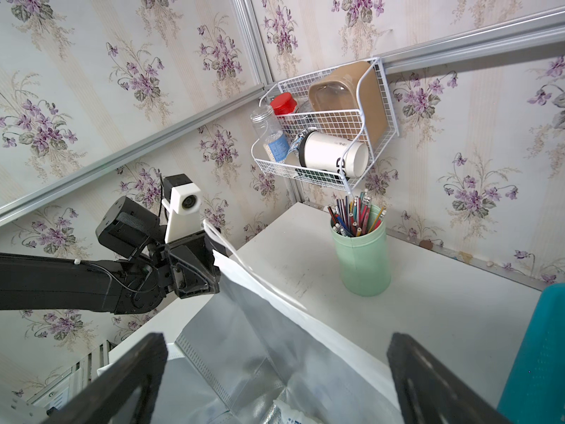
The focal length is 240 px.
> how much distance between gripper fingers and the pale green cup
38.5 cm
